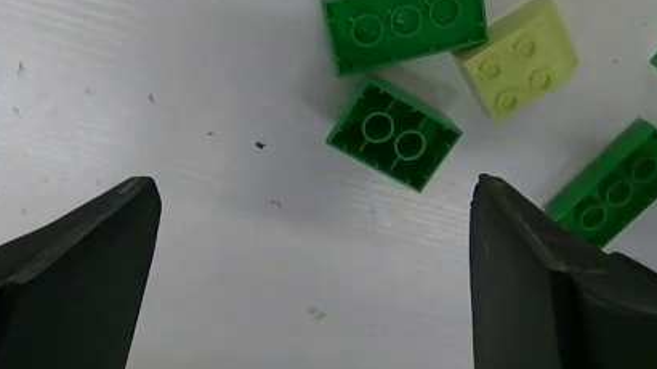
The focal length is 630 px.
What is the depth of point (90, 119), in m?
0.26
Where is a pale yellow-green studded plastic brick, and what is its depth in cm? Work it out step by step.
Location: (529, 58)
Edge pixels: (473, 87), (566, 30)
Apparent size = √((566 - 473)² + (87 - 30)²) = 109 px
Actual size ≈ 4.7 cm
Depth = focal length · actual size / apparent size = 630 · 4.7 / 109 = 27.2 cm
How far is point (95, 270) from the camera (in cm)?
11.0
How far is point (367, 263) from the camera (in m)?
0.30
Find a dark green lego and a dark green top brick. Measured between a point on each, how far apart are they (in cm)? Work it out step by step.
Dark green lego: pixel (395, 133), depth ≈ 25.7 cm
Dark green top brick: pixel (422, 15), depth ≈ 24.9 cm
Gap in the image plane ≈ 4.8 cm
Depth gap = 25.7 - 24.9 = 0.8 cm
Total distance = √(gap in the image plane² + depth gap²) = √(4.8² + 0.8²) = 4.9 cm
